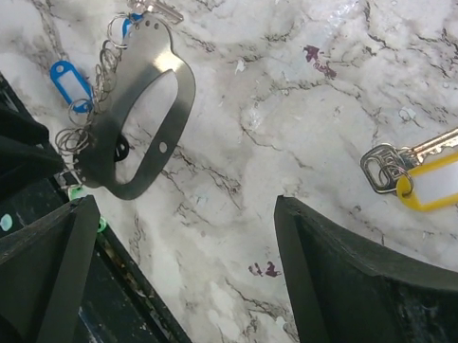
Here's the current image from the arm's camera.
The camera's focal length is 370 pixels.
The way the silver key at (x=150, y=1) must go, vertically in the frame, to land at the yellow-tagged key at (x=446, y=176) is down.
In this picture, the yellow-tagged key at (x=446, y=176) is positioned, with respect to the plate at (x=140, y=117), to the right.
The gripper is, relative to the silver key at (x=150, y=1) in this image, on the right.
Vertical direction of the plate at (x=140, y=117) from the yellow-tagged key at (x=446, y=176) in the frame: up
